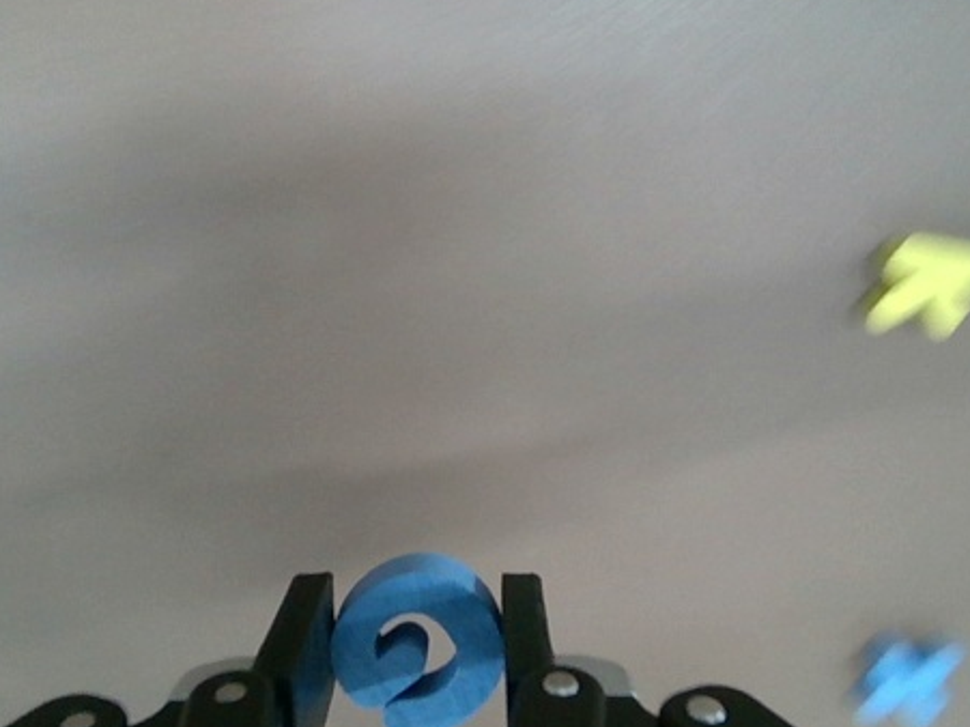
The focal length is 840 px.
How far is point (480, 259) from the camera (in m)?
0.22
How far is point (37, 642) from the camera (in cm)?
24.5
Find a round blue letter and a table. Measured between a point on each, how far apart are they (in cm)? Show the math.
Round blue letter: pixel (416, 648), depth ≈ 15.9 cm
Table: pixel (205, 119), depth ≈ 20.6 cm
Offset across the image ≈ 12.5 cm
Depth offset = 20.6 - 15.9 = 4.7 cm
Distance = √(offset across the image² + depth offset²) = √(12.5² + 4.7²) = 13.4 cm
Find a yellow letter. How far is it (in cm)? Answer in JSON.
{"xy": [936, 278], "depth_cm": 21.4}
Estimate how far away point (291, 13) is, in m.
0.20
